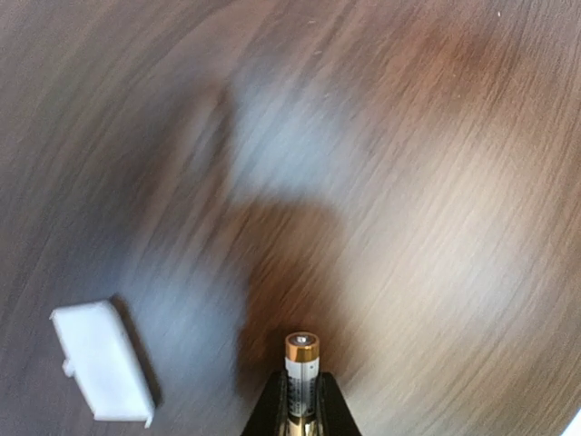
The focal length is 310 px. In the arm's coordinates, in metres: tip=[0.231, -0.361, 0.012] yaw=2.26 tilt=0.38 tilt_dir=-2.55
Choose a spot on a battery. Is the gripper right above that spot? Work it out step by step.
Battery: at (301, 362)
Spot straight below the gripper: (301, 385)
Error right in the image ~ -0.001 m
Error up in the image ~ 0.013 m
Image right, in the arm's axes = (cos(yaw), sin(yaw)) = (cos(2.26), sin(2.26)) = (-0.636, 0.772)
Image up, in the arm's axes = (-sin(yaw), cos(yaw)) = (-0.772, -0.636)
Move = error right * image right + error up * image up = -0.001 * (-0.636, 0.772) + 0.013 * (-0.772, -0.636) = (-0.009, -0.009) m
New position = tip + move = (0.231, -0.361) + (-0.009, -0.009) = (0.222, -0.370) m
Distance to move = sqrt((-0.009)**2 + (-0.009)**2) = 0.013 m
Lined up (within 0.02 m)? 0.013 < 0.02, so yes
